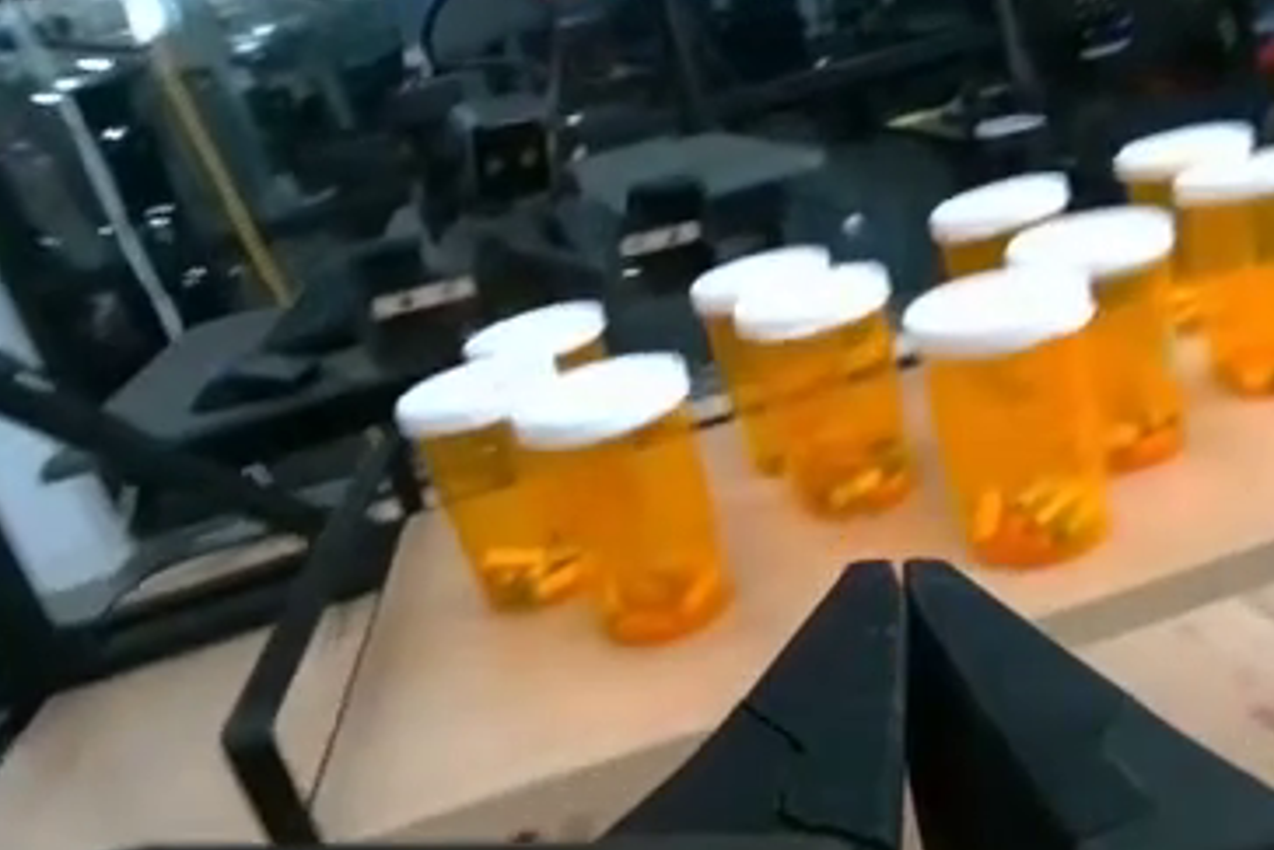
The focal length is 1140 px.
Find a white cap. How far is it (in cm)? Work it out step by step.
Position in the image: (988, 316)
Edges: (904, 323), (1095, 302)
Size in pixels = sqrt((1095 - 904)**2 + (323 - 302)**2) = 192 px
Physical size ~ 4.6 cm
Depth = focal length * physical size / size in pixels = 1140 * 4.6 / 192 = 27.3 cm
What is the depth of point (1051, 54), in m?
2.449
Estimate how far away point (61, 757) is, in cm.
64.5
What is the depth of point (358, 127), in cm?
360.3
